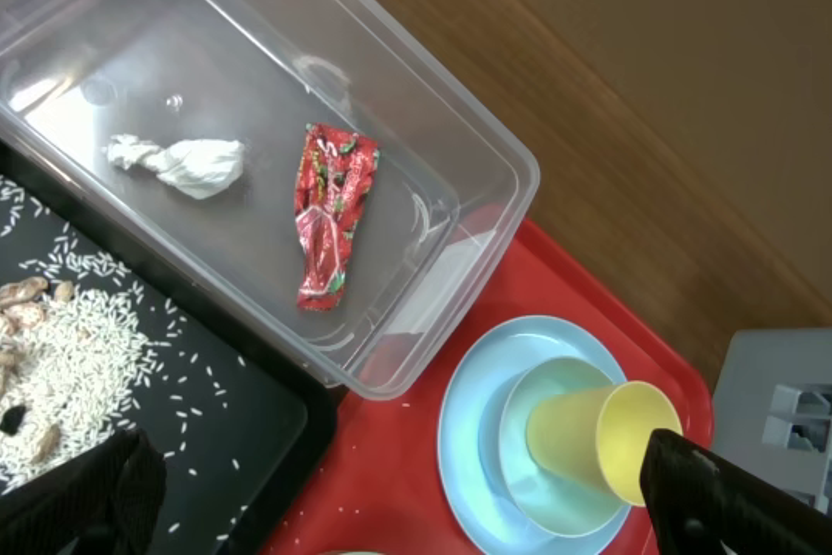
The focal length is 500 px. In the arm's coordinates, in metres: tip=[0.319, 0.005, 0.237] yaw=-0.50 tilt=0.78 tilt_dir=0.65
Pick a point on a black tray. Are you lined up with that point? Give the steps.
Black tray: pixel (272, 429)
Spot straight below the gripper: (254, 416)
Error right in the image ≈ 0.012 m
Error up in the image ≈ -0.008 m
Image right, in the arm's axes = (cos(yaw), sin(yaw)) = (cos(-0.50), sin(-0.50)) = (0.878, -0.479)
Image up, in the arm's axes = (-sin(yaw), cos(yaw)) = (0.479, 0.878)
Move = error right * image right + error up * image up = 0.012 * (0.878, -0.479) + (-0.008) * (0.479, 0.878) = (0.007, -0.013) m
Target = tip + move = (0.319, 0.005) + (0.007, -0.013) = (0.326, -0.008) m
Length of the move = sqrt(0.007^2 + (-0.013)^2) = 0.015 m
Lined up (within 0.02 m)? 0.015 < 0.02, so yes
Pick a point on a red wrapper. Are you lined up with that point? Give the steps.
Red wrapper: pixel (337, 166)
Spot straight below the gripper: (254, 416)
Error right in the image ≈ 0.042 m
Error up in the image ≈ 0.173 m
Image right, in the arm's axes = (cos(yaw), sin(yaw)) = (cos(-0.50), sin(-0.50)) = (0.878, -0.479)
Image up, in the arm's axes = (-sin(yaw), cos(yaw)) = (0.479, 0.878)
Move = error right * image right + error up * image up = 0.042 * (0.878, -0.479) + 0.173 * (0.479, 0.878) = (0.120, 0.132) m
Target = tip + move = (0.319, 0.005) + (0.120, 0.132) = (0.439, 0.137) m
Length of the move = sqrt(0.120^2 + 0.132^2) = 0.178 m
Lined up (within 0.02 m)? 0.178 >= 0.02, so no
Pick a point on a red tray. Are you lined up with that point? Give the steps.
Red tray: pixel (373, 507)
Spot straight below the gripper: (254, 416)
Error right in the image ≈ 0.081 m
Error up in the image ≈ -0.059 m
Image right, in the arm's axes = (cos(yaw), sin(yaw)) = (cos(-0.50), sin(-0.50)) = (0.878, -0.479)
Image up, in the arm's axes = (-sin(yaw), cos(yaw)) = (0.479, 0.878)
Move = error right * image right + error up * image up = 0.081 * (0.878, -0.479) + (-0.059) * (0.479, 0.878) = (0.043, -0.091) m
Target = tip + move = (0.319, 0.005) + (0.043, -0.091) = (0.362, -0.086) m
Length of the move = sqrt(0.043^2 + (-0.091)^2) = 0.101 m
Lined up (within 0.02 m)? 0.101 >= 0.02, so no
